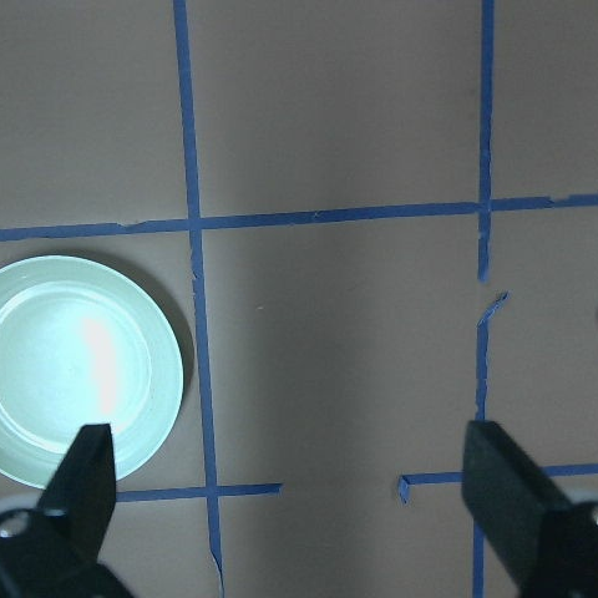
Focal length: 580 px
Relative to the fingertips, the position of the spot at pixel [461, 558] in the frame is lower.
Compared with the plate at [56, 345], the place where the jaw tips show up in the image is lower.
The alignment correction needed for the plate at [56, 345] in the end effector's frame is 178 mm to the left and 71 mm down.
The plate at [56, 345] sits 374 mm from the gripper's fingertips.
